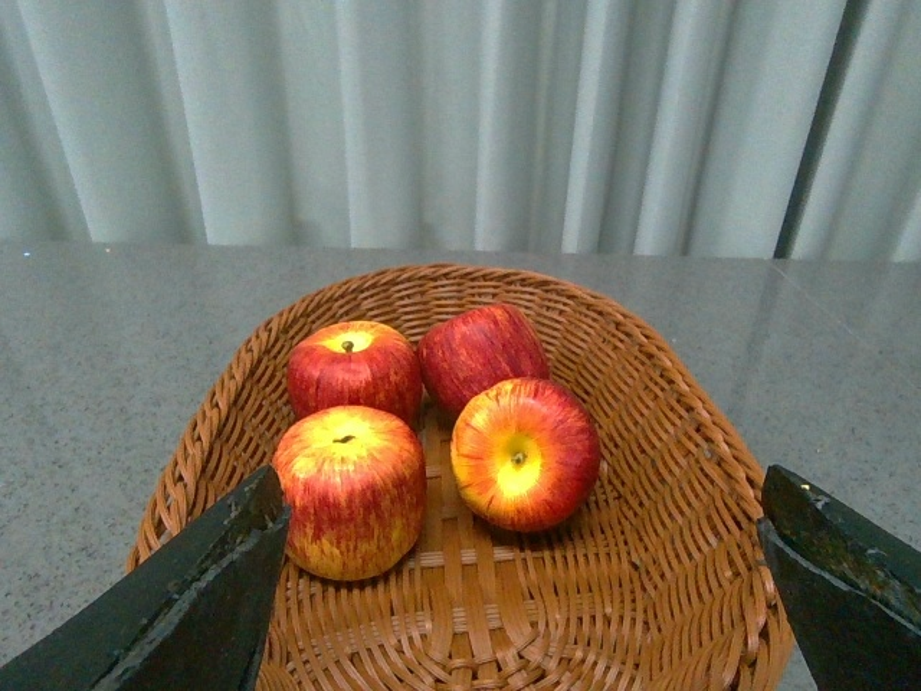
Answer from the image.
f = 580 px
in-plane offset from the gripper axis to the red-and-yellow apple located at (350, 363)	64 mm to the left / 79 mm down
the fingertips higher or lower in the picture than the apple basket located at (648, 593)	higher
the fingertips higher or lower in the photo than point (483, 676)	higher
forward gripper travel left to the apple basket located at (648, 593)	83 mm
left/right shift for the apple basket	72 mm to the right
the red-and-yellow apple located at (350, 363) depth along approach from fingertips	170 mm
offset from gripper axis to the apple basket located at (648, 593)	72 mm to the right / 141 mm down
